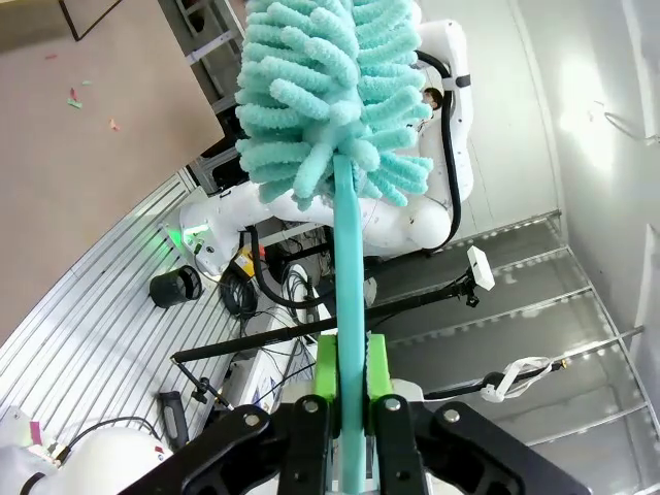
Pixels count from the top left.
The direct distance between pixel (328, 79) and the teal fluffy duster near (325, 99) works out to 0.8 centimetres.
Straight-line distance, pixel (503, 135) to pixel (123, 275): 377.6 centimetres.
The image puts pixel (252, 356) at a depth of 99.3 centimetres.
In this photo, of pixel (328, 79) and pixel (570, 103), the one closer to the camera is pixel (328, 79).
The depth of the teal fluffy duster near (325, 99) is 13.0 centimetres.
